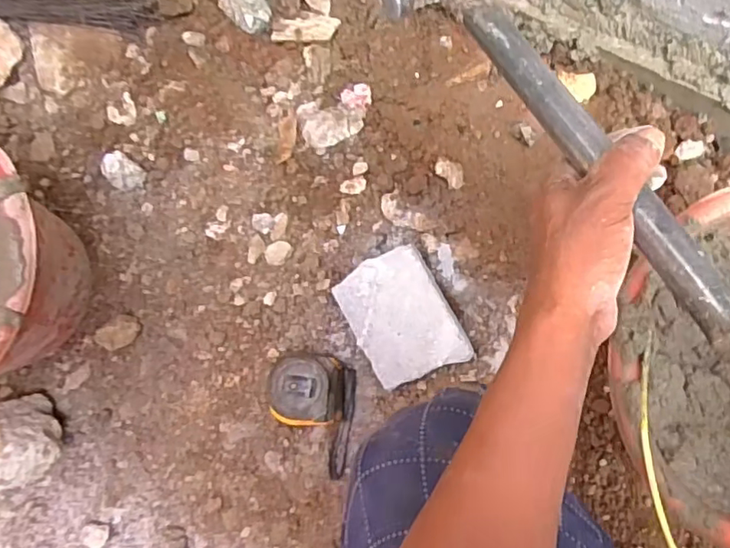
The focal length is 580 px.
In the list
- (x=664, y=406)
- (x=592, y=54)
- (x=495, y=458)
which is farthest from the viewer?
(x=592, y=54)

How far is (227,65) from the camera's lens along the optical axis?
0.80 metres

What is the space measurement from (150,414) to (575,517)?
0.53m

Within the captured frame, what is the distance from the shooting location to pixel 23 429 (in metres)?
0.69

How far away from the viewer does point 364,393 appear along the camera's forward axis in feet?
2.24

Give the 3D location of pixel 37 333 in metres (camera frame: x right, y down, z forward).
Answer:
(-0.315, 0.060, 0.670)

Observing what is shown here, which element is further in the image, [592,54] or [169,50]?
[169,50]

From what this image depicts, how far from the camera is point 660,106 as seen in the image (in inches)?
25.94

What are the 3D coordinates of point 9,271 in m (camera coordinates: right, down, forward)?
(-0.288, -0.002, 0.570)

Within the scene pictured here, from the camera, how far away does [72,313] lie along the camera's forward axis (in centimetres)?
73.1

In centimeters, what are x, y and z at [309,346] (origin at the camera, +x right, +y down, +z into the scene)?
(-5.6, 8.3, 70.3)

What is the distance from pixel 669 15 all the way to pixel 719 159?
0.18 m

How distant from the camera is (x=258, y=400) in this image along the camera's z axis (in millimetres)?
704

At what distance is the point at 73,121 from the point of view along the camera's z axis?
0.81 m

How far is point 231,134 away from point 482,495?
1.985 feet

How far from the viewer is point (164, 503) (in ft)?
2.32

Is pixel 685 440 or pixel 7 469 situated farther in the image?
pixel 7 469

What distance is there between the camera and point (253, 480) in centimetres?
68.7

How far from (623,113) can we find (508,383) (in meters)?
0.52

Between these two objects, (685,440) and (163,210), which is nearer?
(685,440)

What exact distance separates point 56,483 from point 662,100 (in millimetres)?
834

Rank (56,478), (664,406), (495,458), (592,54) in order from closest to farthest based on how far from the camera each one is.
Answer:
(495,458)
(664,406)
(592,54)
(56,478)

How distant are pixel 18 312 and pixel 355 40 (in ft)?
1.57
